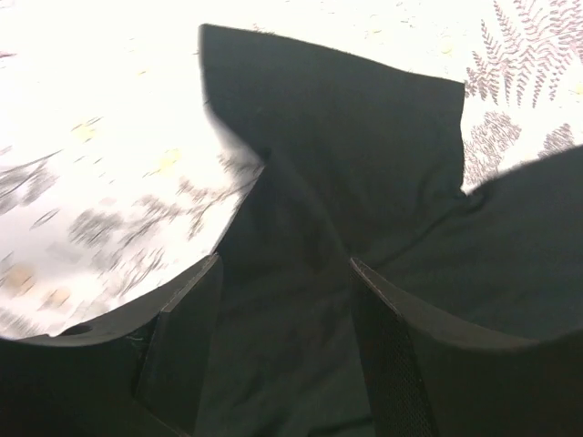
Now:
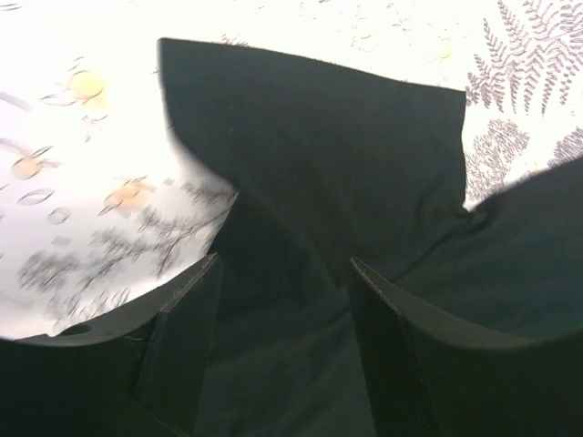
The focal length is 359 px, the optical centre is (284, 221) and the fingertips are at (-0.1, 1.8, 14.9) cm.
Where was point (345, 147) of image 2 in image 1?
[357, 130]
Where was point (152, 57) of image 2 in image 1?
[194, 40]
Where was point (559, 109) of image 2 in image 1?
[548, 104]
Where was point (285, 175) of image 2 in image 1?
[305, 151]
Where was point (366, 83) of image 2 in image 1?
[377, 72]
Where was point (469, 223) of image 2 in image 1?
[466, 205]
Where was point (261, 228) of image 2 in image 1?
[283, 198]
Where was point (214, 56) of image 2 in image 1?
[246, 43]
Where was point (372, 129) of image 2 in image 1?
[381, 114]
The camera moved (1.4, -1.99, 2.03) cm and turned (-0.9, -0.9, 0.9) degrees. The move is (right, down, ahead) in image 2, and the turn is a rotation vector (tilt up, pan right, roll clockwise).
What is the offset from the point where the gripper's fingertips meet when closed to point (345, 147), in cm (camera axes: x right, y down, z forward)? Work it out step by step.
Match in image 1: (357, 130)
Lens distortion: small
Corrected for the turn = (357, 130) rotated by (0.9, 0.9, -0.9) degrees = (362, 122)
Parallax in y = 122 - 147 = -25 px
Pixels from centre = 122 - 221 = -99 px
Depth = (focal length * move down - pixels from centre * move ahead) / parallax = (359 * (-1.99) - (-99) * 2.03) / (-25) = (-714.41 - (-200.97)) / (-25) = -513.44 / (-25) = 20.5 cm
Right of the camera = (x - centre x) * depth / focal length = (345 - 284) * 20.5 / 359 = 3.5 cm
Down from the camera = (y - centre y) * depth / focal length = (147 - 221) * 20.5 / 359 = -4.2 cm
From the fingertips = (right, down, depth) - fingertips = (3.5, -4.2, 20.5) - (-0.1, 1.8, 14.9) = (3.6, -6.0, 5.6) cm
If I closed now, would that point be between the fingertips? no
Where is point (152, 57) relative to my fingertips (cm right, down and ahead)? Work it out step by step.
Match in image 1: (194, 40)
Lens distortion: small
Corrected for the turn = (194, 40) rotated by (0.9, 0.9, -0.9) degrees = (196, 35)
Parallax in x = 196 - 152 = 44 px
Pixels from centre = 196 - 284 = -88 px
Depth = (focal length * move right - pixels from centre * move ahead) / parallax = (359 * 1.4 - (-88) * 2.03) / 44 = (502.6 - (-178.64)) / 44 = 681.24 / 44 = 15.5 cm
Right of the camera ~ -5.8 cm
Down from the camera ~ -7.2 cm
From the fingertips = (right, down, depth) - fingertips = (-5.8, -7.2, 15.5) - (-0.1, 1.8, 14.9) = (-5.7, -9.0, 0.6) cm
If I closed now, would that point be between the fingertips? no
